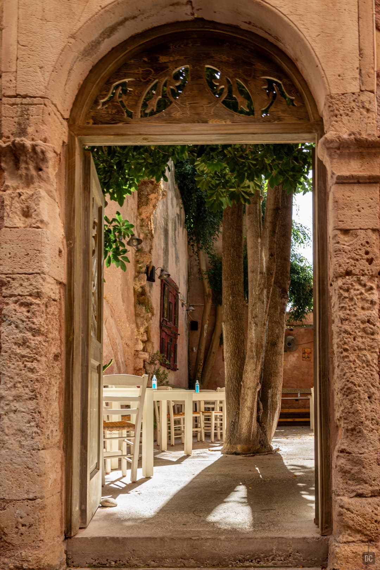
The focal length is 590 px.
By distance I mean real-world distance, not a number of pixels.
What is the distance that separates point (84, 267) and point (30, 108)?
3.32 feet

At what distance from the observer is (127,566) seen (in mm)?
3275

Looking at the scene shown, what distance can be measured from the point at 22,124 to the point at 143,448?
3.33 meters

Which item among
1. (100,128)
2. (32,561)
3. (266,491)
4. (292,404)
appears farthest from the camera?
(292,404)

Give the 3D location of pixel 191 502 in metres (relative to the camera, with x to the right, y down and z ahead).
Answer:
(0.01, 1.61, 4.40)

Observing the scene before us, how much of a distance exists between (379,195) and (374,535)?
1.80 m

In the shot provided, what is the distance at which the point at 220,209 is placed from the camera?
6.38m

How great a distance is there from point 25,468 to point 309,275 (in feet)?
50.0

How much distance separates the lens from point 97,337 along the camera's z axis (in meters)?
4.32

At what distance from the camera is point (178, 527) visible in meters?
3.58

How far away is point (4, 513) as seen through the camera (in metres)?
3.06

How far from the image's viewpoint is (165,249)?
44.7 ft

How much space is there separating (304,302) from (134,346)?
7939 mm

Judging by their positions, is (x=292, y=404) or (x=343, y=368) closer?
(x=343, y=368)

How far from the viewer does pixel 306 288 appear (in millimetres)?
17328

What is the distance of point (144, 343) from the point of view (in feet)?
36.6

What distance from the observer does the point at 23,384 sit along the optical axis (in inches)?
124

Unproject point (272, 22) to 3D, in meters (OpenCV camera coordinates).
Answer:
(0.49, -1.56, 3.53)

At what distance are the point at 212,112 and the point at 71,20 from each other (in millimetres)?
974

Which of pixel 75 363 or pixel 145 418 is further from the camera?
pixel 145 418

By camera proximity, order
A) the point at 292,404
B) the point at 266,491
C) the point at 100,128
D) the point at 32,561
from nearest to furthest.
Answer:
the point at 32,561, the point at 100,128, the point at 266,491, the point at 292,404

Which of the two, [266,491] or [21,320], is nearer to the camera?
[21,320]

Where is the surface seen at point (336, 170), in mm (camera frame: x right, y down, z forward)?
(816, -638, 3312)
